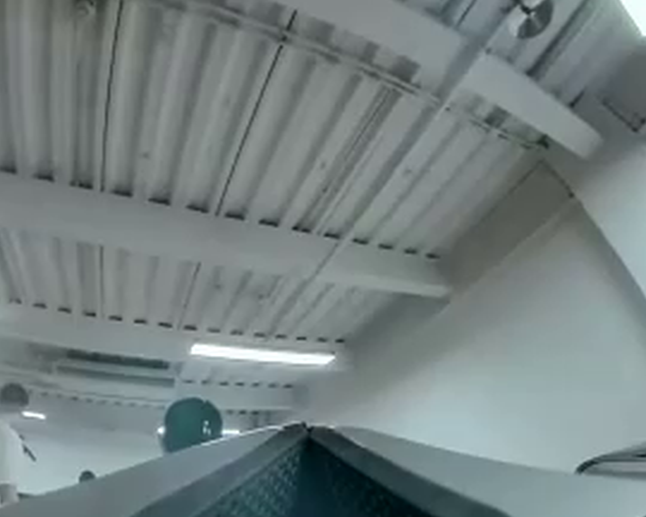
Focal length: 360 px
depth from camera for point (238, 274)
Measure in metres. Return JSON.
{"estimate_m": 2.836}
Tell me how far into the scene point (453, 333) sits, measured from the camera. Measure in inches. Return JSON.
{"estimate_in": 114.4}
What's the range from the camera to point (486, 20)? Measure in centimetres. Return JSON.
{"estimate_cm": 147.7}
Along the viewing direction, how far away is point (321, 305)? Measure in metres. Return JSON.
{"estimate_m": 3.418}
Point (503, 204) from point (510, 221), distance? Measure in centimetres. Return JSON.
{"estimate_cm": 16.1}
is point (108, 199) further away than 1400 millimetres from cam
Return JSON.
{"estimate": true}
